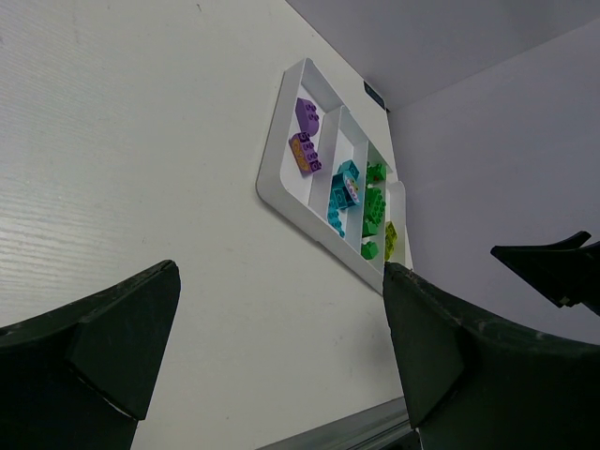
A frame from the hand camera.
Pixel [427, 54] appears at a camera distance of 81.5 cm.
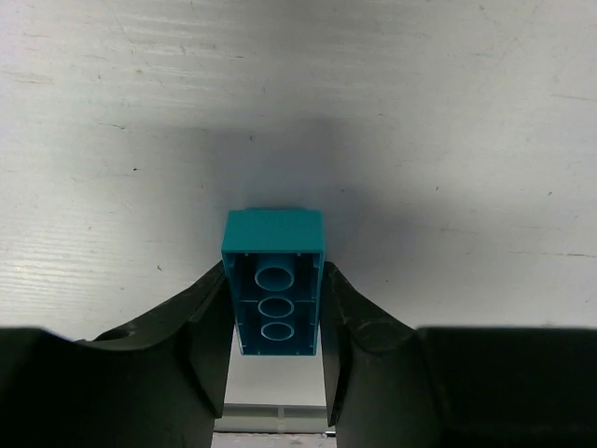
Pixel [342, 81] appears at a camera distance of 10.0 cm.
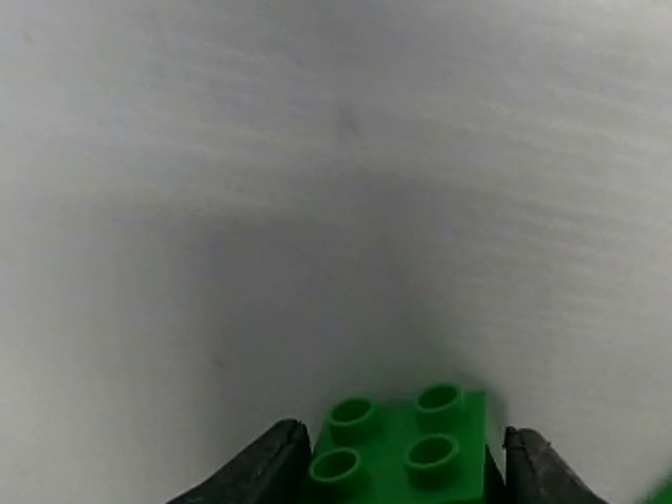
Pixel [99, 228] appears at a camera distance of 14.7 cm.
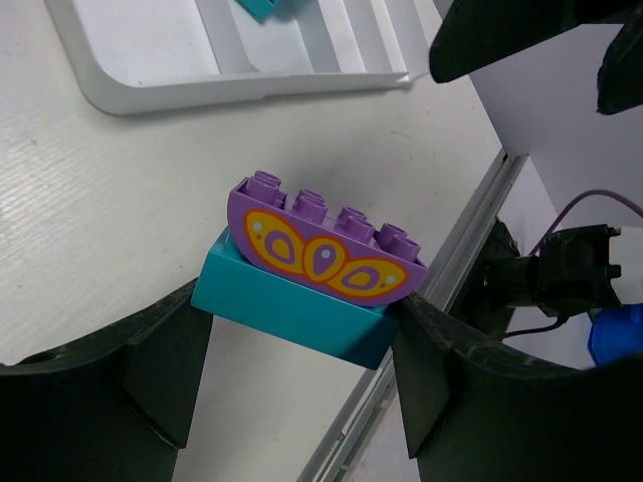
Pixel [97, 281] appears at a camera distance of 23.4 cm.
